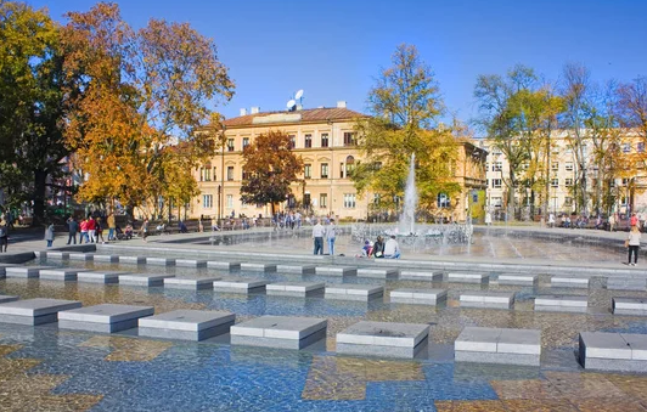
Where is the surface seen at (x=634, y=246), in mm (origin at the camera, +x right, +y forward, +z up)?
(11310, 22553, -1461)

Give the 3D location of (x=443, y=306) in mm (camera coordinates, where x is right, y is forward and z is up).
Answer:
(2718, 14117, -2290)

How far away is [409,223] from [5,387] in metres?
47.1

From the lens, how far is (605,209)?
6796cm

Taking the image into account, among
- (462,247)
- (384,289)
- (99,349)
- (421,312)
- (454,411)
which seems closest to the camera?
(454,411)

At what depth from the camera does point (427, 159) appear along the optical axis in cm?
5559

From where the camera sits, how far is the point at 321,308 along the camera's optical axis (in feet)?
45.1

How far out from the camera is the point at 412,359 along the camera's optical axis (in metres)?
8.89

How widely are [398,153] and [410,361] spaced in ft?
156

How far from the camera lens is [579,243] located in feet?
124

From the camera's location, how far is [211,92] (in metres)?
41.2

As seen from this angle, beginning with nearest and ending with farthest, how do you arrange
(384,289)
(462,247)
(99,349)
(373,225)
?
(99,349) < (384,289) < (462,247) < (373,225)

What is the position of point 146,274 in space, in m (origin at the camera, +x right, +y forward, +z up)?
(-5.44, 19.27, -2.09)

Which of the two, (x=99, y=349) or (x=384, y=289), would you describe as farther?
(x=384, y=289)

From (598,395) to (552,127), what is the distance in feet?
207

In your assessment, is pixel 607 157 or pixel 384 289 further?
pixel 607 157

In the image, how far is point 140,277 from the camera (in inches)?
675

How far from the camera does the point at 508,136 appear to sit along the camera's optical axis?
65.8m

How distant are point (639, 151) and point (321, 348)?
5709 centimetres

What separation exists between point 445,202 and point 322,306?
6233 centimetres

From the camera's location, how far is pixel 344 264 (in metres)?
22.6

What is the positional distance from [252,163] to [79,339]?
59196mm

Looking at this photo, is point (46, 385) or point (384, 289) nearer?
point (46, 385)
